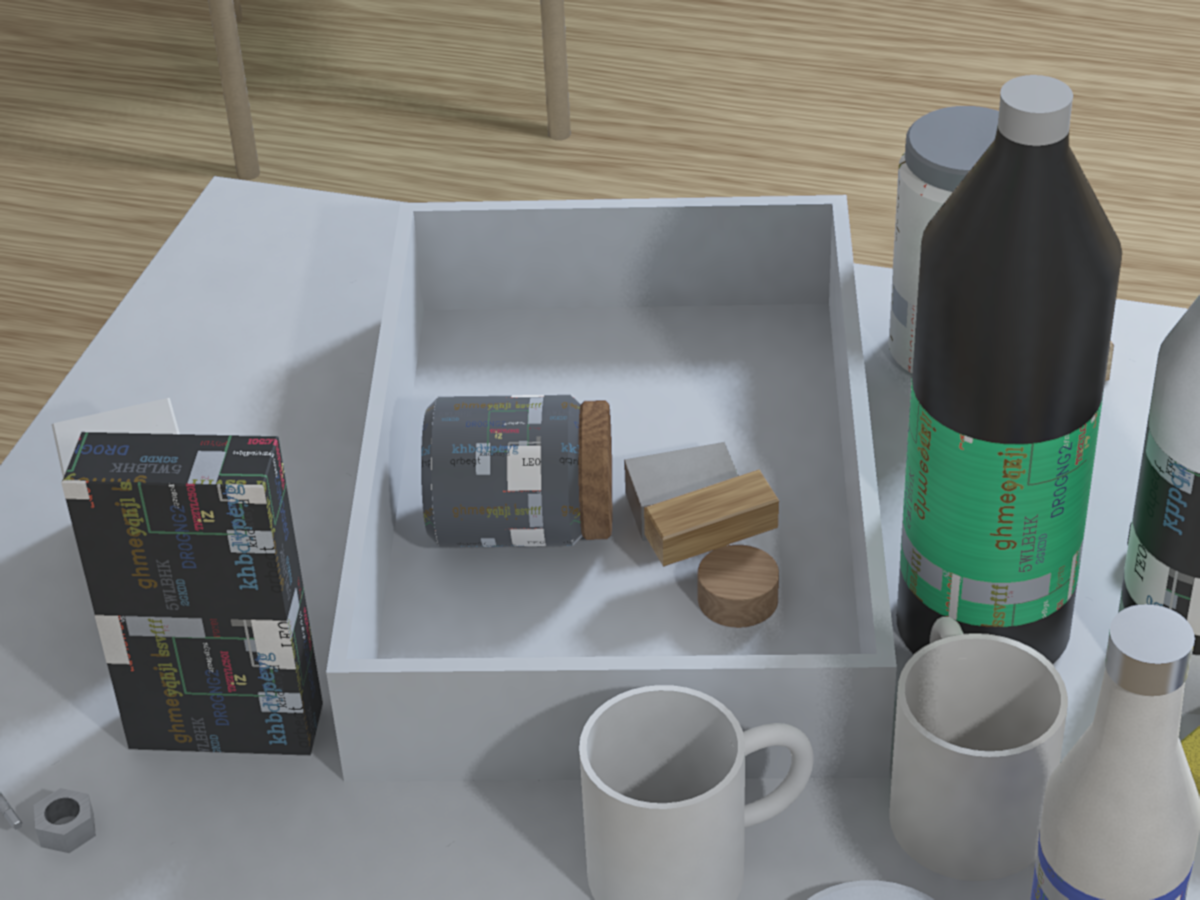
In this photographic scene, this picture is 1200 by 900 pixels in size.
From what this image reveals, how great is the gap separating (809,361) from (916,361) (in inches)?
10.97

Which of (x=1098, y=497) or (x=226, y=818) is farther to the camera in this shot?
(x=1098, y=497)

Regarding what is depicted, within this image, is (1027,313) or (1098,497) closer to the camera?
(1027,313)

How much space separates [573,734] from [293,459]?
29.2 centimetres

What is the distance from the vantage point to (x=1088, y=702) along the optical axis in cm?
111.3

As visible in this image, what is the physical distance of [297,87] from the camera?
2.89m

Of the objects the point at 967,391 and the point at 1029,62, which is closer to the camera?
the point at 967,391

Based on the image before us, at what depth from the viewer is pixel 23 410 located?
2.41 m

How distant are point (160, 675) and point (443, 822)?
151mm

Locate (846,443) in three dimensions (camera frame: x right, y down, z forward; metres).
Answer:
(0.133, -0.003, 1.224)

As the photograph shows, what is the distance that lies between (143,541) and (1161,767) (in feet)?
1.49

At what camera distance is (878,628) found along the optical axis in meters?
1.05

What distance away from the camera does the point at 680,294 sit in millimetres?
1360

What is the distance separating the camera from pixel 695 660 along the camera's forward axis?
1040mm

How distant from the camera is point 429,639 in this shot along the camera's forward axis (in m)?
1.16

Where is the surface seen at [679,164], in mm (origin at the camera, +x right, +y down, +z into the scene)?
(95, -342, 2725)

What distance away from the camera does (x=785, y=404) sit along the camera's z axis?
129.1 centimetres
